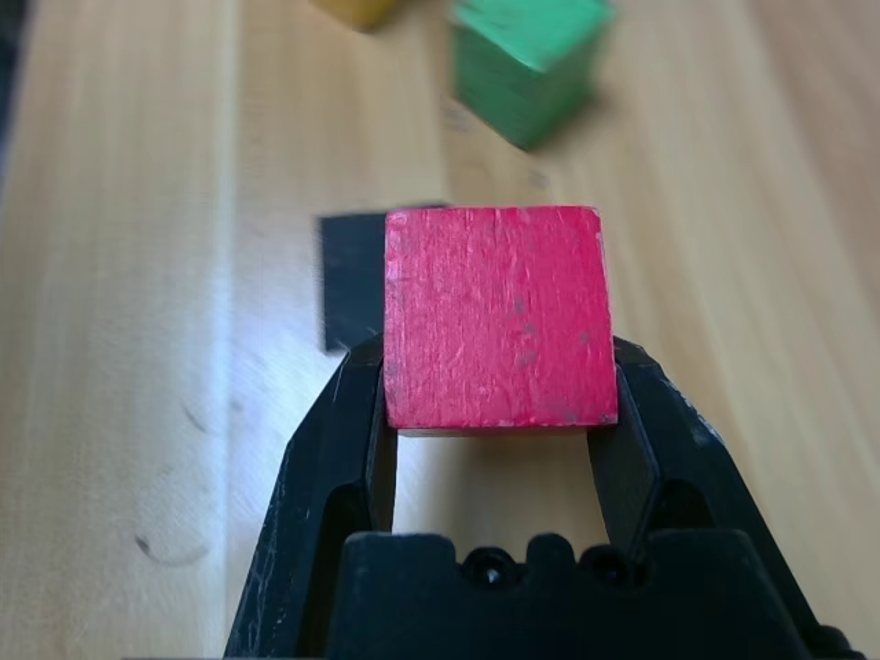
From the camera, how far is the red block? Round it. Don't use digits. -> ten centimetres
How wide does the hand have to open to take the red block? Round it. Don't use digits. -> four centimetres
